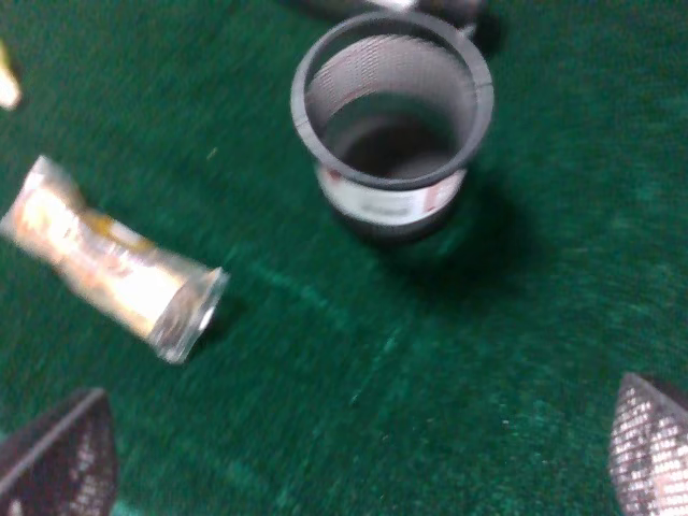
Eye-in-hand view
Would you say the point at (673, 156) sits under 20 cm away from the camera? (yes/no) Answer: no
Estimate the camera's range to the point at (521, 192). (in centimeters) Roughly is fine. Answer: 38 cm
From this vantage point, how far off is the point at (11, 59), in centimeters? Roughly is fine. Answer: 41 cm
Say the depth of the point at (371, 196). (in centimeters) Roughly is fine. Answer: 31 cm
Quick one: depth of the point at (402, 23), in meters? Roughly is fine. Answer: 0.31 m
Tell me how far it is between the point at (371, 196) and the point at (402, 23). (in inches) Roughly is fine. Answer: 3 in
